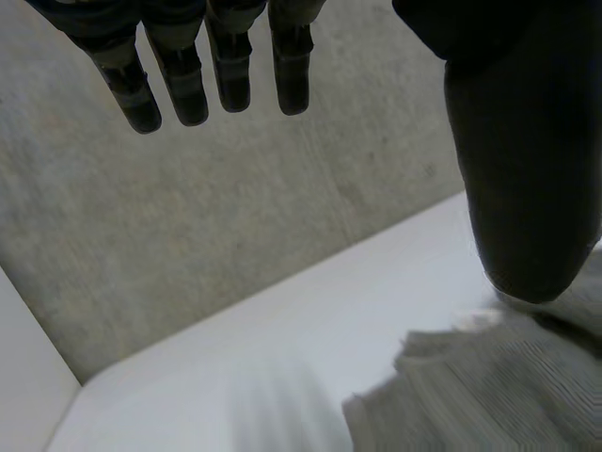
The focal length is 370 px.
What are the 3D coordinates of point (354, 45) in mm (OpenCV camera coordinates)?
(97, -342, 685)

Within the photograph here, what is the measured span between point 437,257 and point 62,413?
2.059 feet

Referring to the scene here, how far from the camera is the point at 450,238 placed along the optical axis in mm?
617

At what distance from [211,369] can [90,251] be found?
0.31m

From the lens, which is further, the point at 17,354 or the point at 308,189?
the point at 308,189

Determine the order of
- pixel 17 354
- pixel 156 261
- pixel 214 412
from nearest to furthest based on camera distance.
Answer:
1. pixel 214 412
2. pixel 17 354
3. pixel 156 261

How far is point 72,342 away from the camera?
649mm

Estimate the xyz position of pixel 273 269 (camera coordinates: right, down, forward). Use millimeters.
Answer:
(-56, 79, 719)

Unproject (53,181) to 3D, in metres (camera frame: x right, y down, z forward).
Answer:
(-0.408, -0.078, 0.600)

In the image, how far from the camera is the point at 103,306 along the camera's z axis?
65.2cm

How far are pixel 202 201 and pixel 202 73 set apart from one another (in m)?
0.22

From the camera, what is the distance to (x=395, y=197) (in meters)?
0.76

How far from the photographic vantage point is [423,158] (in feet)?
2.50

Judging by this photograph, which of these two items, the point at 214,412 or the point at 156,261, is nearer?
the point at 214,412

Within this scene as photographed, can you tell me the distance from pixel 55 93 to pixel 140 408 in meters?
0.50

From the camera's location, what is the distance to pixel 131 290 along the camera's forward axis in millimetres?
660

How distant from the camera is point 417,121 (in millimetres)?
743

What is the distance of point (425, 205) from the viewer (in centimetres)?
77.8

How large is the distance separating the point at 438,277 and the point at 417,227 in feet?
0.69

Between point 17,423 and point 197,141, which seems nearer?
point 17,423

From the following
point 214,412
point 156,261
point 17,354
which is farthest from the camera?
point 156,261

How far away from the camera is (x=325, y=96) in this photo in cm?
68.8

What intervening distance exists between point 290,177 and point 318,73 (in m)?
0.20
